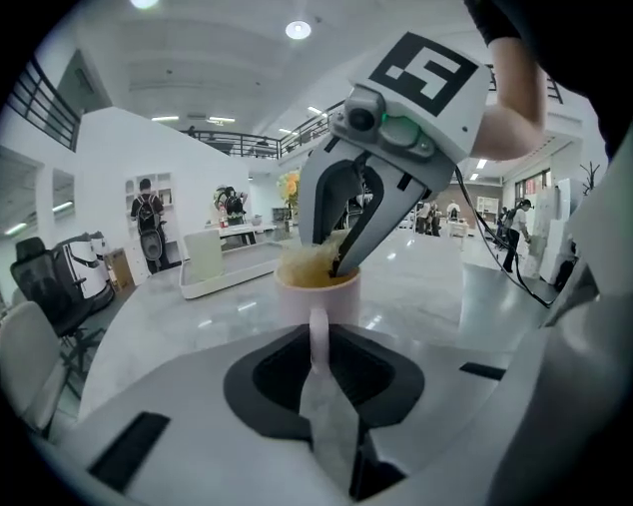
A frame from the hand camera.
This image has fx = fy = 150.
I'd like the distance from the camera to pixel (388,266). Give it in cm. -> 36 cm
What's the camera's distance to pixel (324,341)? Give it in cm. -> 7 cm
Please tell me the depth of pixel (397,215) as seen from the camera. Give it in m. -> 0.11 m
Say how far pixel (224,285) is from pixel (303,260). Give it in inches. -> 10 in
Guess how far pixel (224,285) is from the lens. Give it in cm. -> 28 cm
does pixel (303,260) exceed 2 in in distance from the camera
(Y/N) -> Y
